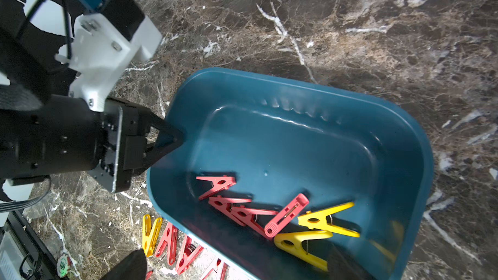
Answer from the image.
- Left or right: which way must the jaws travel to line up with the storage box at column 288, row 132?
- Right
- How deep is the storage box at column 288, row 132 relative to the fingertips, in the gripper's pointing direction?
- 15.2 centimetres
